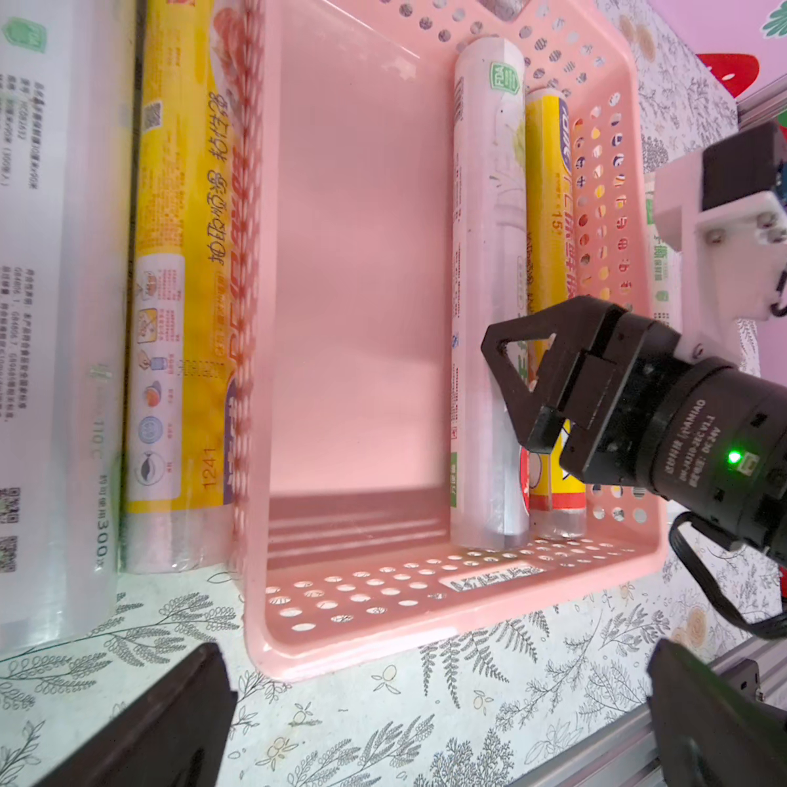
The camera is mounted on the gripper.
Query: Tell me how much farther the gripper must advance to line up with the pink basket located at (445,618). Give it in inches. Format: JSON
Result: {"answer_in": 2.4}
